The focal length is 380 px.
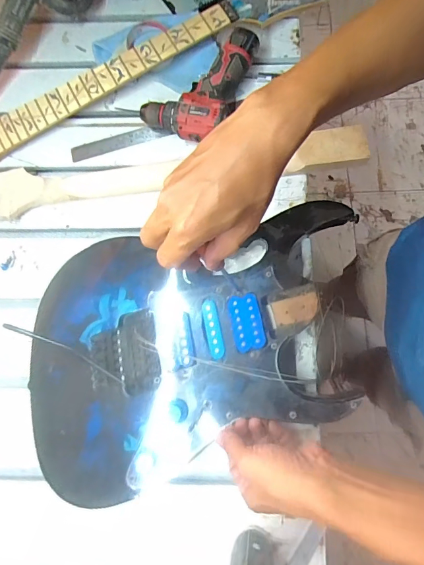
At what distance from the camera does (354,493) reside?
1.179ft

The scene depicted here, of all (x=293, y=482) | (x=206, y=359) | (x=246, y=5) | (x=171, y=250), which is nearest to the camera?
(x=171, y=250)

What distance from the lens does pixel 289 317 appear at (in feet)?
1.663

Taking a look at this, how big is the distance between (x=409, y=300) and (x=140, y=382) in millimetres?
345

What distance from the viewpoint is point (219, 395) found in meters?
0.486

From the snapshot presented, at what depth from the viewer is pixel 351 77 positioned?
25.1 cm

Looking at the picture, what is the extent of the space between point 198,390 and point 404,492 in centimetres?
23.2

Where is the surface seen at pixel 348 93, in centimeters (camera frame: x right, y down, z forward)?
(10.7, -14.9, 26.1)

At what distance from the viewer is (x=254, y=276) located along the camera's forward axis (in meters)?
0.499

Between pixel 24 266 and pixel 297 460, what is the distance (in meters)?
0.450

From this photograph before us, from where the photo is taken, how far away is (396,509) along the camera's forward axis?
34.4cm

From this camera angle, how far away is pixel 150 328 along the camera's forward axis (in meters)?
0.505

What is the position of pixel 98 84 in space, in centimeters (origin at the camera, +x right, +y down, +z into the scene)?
(-18.2, -32.2, 57.0)

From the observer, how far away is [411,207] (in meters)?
1.276

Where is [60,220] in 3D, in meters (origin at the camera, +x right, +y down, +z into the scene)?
(-0.229, -0.104, 0.597)

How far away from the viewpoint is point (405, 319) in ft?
1.557

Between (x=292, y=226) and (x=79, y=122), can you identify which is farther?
(x=79, y=122)

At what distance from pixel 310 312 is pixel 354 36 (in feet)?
1.113

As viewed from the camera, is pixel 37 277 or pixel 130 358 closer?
pixel 130 358

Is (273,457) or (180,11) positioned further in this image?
(180,11)

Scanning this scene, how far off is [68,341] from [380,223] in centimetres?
114.0

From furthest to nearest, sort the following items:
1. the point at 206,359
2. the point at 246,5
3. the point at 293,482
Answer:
the point at 246,5
the point at 206,359
the point at 293,482

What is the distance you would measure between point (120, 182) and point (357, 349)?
993 millimetres
